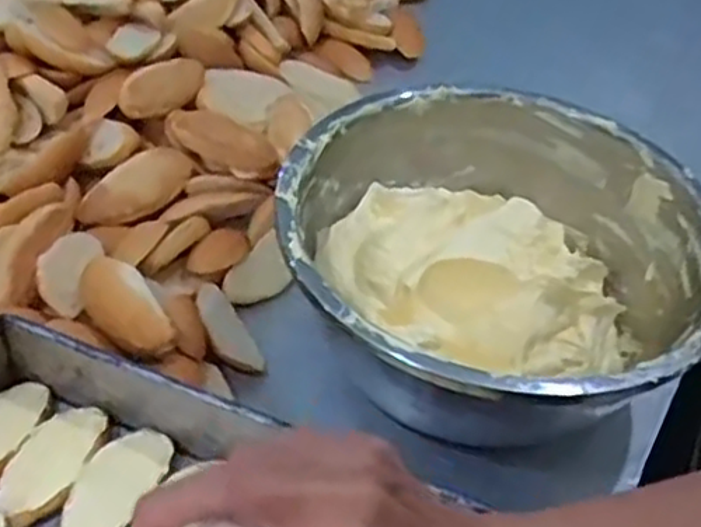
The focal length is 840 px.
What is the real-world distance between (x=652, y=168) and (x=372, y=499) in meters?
0.418

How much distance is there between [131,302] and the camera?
53.6cm

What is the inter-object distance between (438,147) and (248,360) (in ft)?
0.740

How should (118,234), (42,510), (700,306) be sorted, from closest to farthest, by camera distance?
(42,510) → (700,306) → (118,234)

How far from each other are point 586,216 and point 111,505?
412 mm

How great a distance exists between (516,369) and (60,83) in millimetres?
423

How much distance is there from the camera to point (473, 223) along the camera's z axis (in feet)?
1.886

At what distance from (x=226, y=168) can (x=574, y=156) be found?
0.887ft

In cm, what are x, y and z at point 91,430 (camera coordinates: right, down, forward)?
(-15.9, 10.3, 51.4)

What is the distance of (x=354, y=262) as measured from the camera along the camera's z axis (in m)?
0.576

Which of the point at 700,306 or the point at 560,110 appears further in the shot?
the point at 560,110

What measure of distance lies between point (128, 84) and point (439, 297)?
0.958 ft

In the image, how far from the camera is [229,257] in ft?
2.069

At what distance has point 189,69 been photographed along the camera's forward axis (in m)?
0.690

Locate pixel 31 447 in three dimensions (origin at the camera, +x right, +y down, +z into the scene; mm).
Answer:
(-192, 111, 503)

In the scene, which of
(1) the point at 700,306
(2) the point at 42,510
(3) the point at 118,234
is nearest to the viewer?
(2) the point at 42,510

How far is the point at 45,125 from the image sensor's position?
69.1 cm

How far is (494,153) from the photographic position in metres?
0.668

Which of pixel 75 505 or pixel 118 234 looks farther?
pixel 118 234

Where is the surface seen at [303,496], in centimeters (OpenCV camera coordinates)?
(-1.6, 8.0, 28.5)

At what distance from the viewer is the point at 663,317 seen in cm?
59.5

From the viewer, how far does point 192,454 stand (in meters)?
0.523

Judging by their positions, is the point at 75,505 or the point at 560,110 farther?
the point at 560,110
